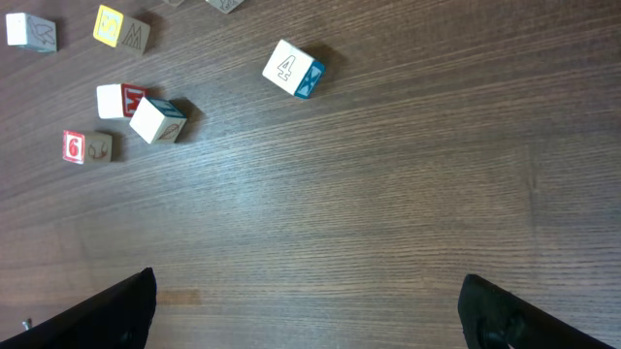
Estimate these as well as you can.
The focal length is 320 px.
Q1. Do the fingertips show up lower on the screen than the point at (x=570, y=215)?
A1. yes

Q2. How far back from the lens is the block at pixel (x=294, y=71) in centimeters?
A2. 22.7

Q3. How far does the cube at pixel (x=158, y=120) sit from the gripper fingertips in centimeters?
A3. 23.1

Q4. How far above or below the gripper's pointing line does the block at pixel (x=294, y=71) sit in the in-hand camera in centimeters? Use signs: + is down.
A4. -4.4

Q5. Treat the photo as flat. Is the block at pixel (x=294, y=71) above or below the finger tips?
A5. above

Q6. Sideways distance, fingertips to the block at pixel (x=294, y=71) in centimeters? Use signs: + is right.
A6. -1.0

